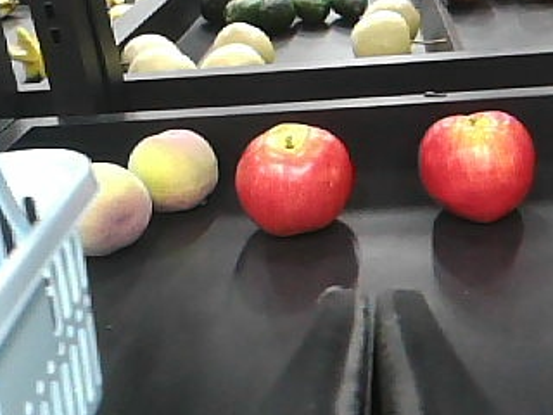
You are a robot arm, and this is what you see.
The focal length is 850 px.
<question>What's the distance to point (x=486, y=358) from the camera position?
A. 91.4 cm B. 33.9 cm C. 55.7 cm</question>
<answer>C.</answer>
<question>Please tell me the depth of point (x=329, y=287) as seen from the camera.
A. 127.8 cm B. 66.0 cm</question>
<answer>B.</answer>
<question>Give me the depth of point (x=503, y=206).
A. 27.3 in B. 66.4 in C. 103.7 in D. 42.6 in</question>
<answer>A.</answer>
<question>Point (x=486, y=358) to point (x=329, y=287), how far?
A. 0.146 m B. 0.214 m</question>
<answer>A.</answer>
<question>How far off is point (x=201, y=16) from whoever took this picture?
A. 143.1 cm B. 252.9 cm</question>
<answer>A.</answer>
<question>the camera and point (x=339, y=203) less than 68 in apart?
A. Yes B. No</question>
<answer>A.</answer>
